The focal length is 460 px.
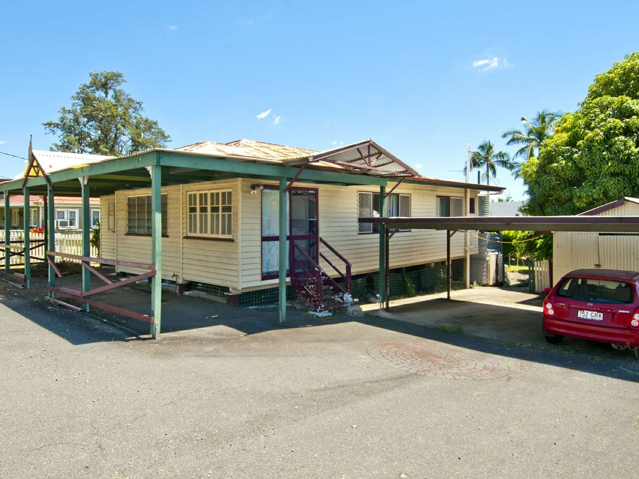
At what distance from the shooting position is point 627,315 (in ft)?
22.4

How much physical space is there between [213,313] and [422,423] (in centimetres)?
623

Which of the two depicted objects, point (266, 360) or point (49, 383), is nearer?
point (49, 383)

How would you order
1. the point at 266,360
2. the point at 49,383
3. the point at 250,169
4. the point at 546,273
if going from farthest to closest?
1. the point at 546,273
2. the point at 250,169
3. the point at 266,360
4. the point at 49,383

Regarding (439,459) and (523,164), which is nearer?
(439,459)

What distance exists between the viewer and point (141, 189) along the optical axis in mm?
13790

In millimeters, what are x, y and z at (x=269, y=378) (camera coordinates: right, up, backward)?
(-636, -1769, -5851)

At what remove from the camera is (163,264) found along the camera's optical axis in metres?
12.8

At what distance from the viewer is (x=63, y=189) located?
14.8 m

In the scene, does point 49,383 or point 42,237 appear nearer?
point 49,383

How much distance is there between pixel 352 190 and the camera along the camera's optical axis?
43.1 ft

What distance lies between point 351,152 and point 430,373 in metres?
4.80

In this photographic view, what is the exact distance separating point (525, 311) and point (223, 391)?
9180mm

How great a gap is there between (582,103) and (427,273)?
7.68m

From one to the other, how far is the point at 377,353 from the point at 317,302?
3364 mm

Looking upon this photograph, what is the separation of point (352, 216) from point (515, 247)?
446 inches

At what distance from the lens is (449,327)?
9.45 meters

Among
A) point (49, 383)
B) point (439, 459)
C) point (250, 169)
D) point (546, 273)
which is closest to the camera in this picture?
point (439, 459)

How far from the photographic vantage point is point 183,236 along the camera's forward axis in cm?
1213

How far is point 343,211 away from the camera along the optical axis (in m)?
12.8

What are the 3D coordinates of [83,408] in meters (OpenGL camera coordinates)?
(-2.44, -1.74, -4.82)

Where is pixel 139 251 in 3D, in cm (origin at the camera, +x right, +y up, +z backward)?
(-544, -36, -1410)

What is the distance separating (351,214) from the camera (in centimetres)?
1310
